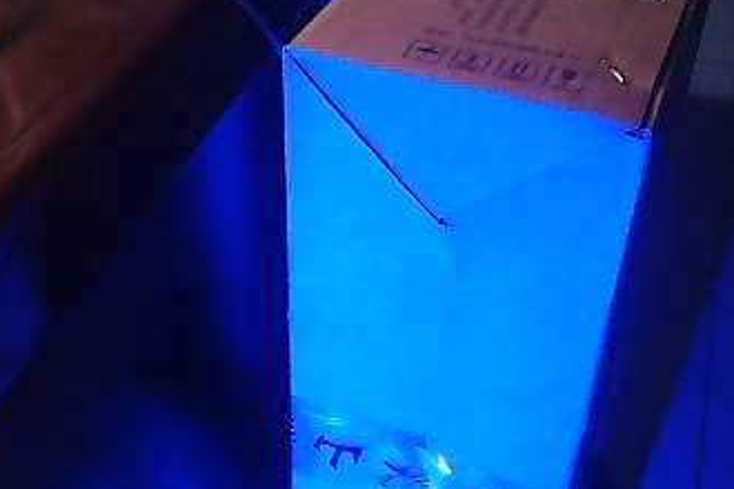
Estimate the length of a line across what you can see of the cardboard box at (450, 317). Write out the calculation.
Real span ≈ 11.2 cm
Endpoints: (290, 277), (601, 356)
Apparent span = √((601 − 290)² + (356 − 277)²) = 321 px
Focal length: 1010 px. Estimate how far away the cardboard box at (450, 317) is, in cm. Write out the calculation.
Distance from the camera = focal length × real span ÷ apparent span = 1010 × 11.2 ÷ 321 = 35.2 cm
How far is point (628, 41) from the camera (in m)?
0.31
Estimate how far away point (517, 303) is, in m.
0.33
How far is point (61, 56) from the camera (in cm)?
37.4
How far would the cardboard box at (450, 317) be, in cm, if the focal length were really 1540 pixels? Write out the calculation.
Distance from the camera = focal length × real span ÷ apparent span = 1540 × 11.2 ÷ 321 = 53.7 cm
